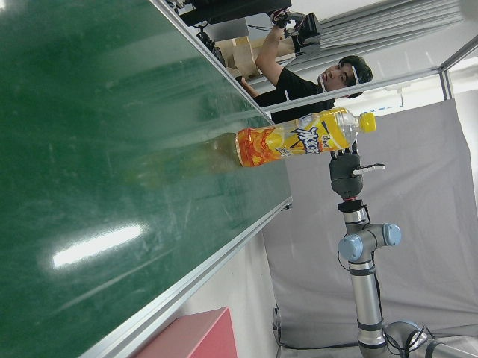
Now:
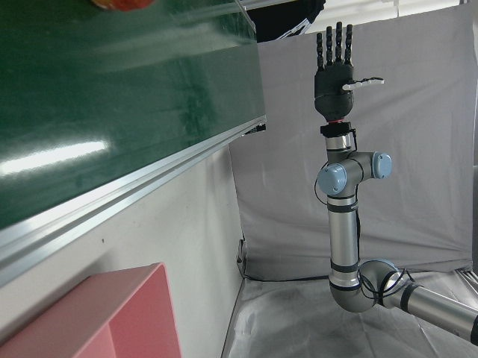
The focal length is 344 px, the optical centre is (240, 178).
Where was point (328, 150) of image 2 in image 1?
[346, 223]
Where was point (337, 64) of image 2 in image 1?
[346, 154]
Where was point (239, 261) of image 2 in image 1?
[274, 328]
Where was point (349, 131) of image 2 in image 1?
[362, 207]
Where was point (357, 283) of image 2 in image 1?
[383, 340]
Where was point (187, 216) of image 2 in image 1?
[232, 281]
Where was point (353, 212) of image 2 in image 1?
[372, 275]
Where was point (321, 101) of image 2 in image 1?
[336, 183]
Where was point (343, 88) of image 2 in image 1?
[353, 172]
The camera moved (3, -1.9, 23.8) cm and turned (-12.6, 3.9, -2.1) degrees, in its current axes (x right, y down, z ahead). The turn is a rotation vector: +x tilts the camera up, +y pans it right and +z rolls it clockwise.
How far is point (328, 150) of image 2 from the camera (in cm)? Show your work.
Match in image 1: (346, 223)
Lens distortion: small
Without the rotation = (346, 223) rotated by (12.6, -3.9, 2.1) degrees = (320, 150)
Parallax in x = 320 − 328 = -8 px, too small to triangulate
Estimated depth ≈ 103.1 cm
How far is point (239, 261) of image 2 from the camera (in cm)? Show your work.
Match in image 1: (274, 328)
Lens distortion: small
Without the rotation = (274, 328) rotated by (12.6, -3.9, 2.1) degrees = (245, 245)
Parallax in y = 245 − 261 = -16 px
Pixels from centre = 245 − 178 = 67 px
Depth = (focal length × move down − pixels from centre × move ahead) / parallax = (344 × (-1.9) − 67 × 23.8) / (-16) = (-653.6 − 1594.6) / (-16) = -2248.2 / (-16) = 140.5 cm
